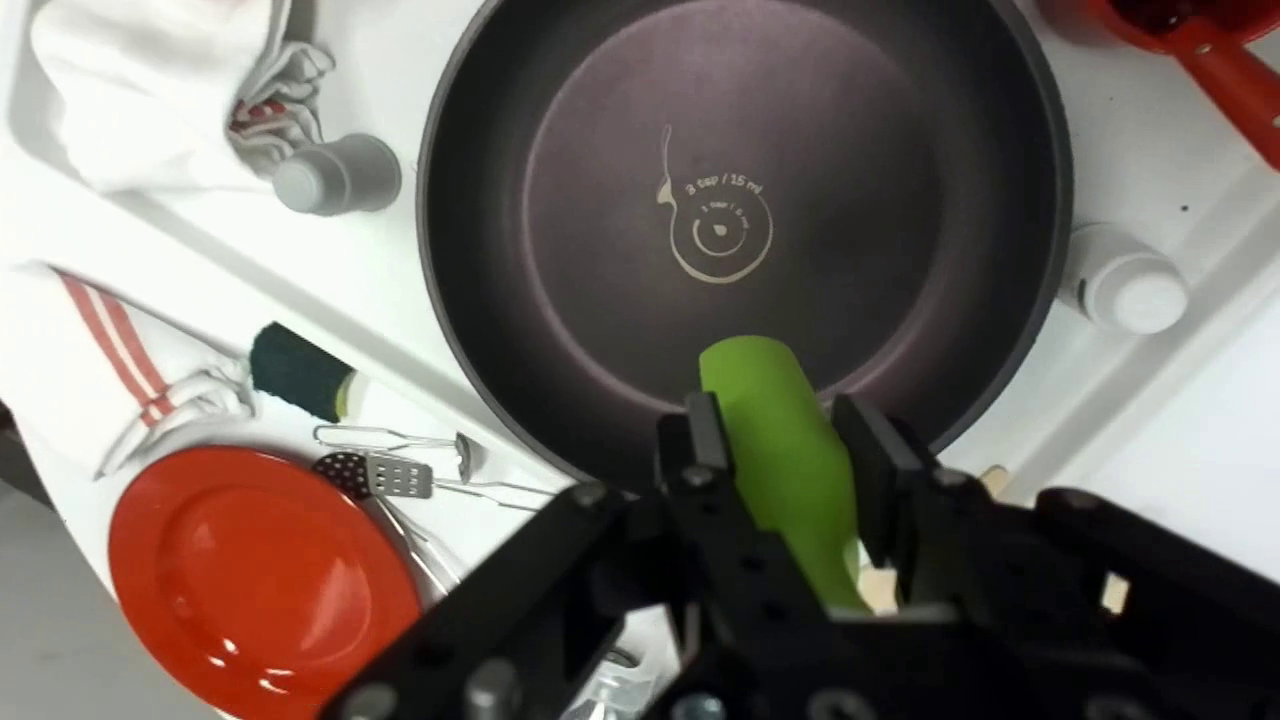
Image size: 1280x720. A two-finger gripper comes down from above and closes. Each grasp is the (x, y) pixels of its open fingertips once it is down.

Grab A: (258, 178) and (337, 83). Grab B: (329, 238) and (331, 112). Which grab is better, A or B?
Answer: B

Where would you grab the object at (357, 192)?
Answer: [[293, 219], [379, 135]]

